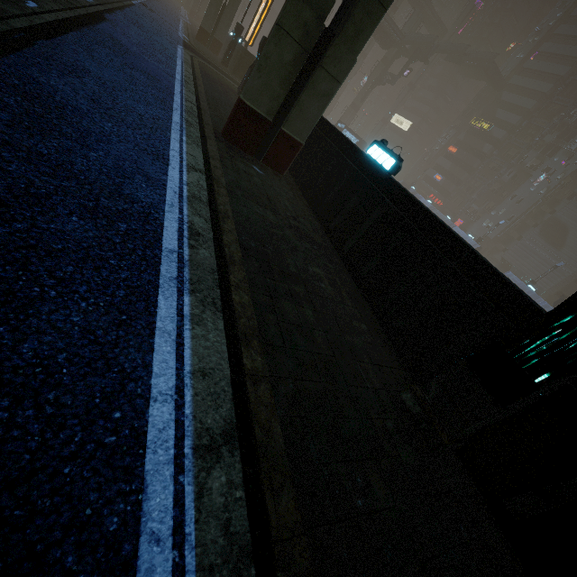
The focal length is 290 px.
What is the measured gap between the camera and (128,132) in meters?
4.91

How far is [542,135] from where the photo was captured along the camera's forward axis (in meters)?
51.8

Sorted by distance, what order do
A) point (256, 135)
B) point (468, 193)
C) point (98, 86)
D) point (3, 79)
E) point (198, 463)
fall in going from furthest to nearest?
point (468, 193) → point (256, 135) → point (98, 86) → point (3, 79) → point (198, 463)

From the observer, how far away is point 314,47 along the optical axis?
7.29m

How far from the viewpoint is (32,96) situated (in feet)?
13.0

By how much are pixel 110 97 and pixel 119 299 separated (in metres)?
5.14

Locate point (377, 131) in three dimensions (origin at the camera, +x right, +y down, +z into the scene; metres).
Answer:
(23.37, -41.41, 75.94)

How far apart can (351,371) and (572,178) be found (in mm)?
68668

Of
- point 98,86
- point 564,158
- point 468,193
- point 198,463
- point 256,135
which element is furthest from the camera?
point 468,193

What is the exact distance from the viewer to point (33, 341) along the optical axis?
1924 mm

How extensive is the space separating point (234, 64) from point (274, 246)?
967 inches

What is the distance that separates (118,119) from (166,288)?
401 centimetres

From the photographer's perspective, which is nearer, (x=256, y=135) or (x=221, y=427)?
(x=221, y=427)

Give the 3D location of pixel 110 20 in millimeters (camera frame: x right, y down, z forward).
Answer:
(-6379, -9609, 10336)

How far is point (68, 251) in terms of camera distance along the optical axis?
2.58m

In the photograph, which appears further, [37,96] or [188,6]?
[188,6]

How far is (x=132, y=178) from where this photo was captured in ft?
13.2

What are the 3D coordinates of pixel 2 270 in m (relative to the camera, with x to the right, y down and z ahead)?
(-2.10, -0.13, 2.12)

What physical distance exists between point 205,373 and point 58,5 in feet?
36.8

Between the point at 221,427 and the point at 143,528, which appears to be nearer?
the point at 143,528

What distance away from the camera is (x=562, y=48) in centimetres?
5162

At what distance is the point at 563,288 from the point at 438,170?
34401 millimetres

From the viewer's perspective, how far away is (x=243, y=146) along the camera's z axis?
836 centimetres
